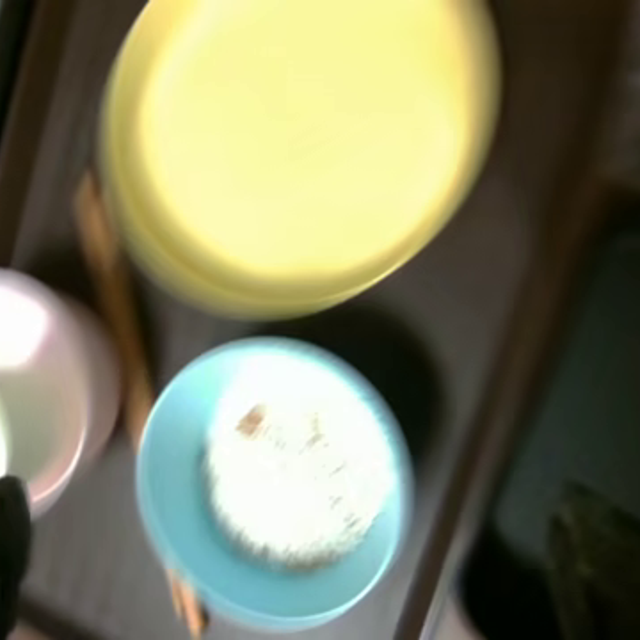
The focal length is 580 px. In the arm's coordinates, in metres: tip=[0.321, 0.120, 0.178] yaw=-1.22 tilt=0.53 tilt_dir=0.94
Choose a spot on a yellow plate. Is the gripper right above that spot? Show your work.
Yellow plate: pixel (299, 116)
Where the gripper would land: (405, 395)
Error right in the image ~ -0.051 m
Error up in the image ~ 0.134 m
Image right, in the arm's axes = (cos(yaw), sin(yaw)) = (cos(-1.22), sin(-1.22)) = (0.344, -0.939)
Image up, in the arm's axes = (-sin(yaw), cos(yaw)) = (0.939, 0.344)
Move = error right * image right + error up * image up = -0.051 * (0.344, -0.939) + 0.134 * (0.939, 0.344) = (0.108, 0.094) m
New position = tip + move = (0.321, 0.120) + (0.108, 0.094) = (0.429, 0.214) m
Distance to move = sqrt(0.108**2 + 0.094**2) = 0.143 m
Lined up (within 0.02 m)? 0.143 >= 0.02, so no
